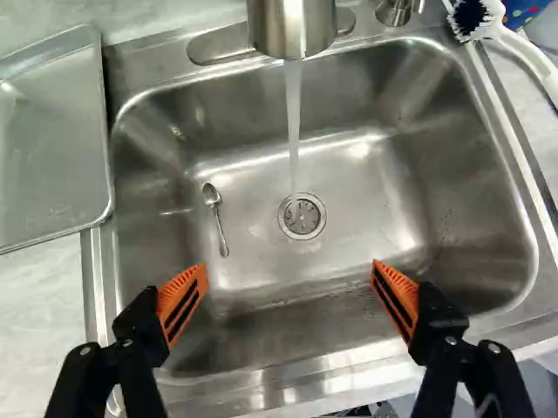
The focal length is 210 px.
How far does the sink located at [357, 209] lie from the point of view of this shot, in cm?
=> approx. 48.9 cm
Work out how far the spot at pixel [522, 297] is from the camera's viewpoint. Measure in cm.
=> approx. 25.1 cm
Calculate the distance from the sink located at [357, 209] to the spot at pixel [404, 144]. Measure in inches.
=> approx. 6.8 in
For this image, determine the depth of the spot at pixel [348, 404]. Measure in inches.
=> approx. 9.4 in
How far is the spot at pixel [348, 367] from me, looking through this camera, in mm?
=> approx. 244 mm
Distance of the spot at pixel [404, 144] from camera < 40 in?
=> yes
